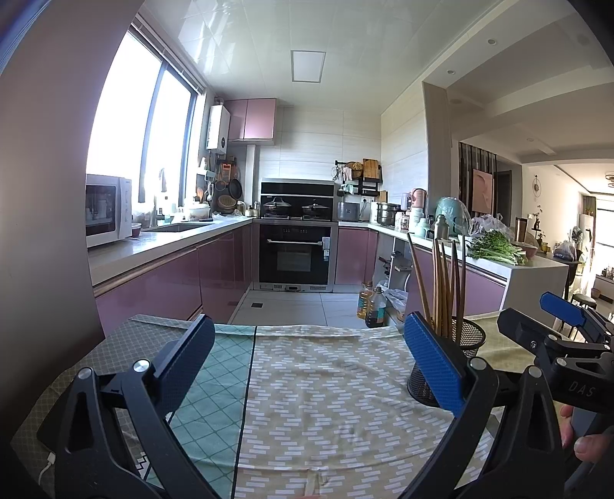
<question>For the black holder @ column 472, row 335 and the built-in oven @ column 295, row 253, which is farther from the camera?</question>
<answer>built-in oven</answer>
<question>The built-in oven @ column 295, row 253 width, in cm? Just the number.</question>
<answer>88.8</answer>
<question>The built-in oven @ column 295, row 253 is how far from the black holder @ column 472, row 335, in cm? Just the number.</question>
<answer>230.0</answer>
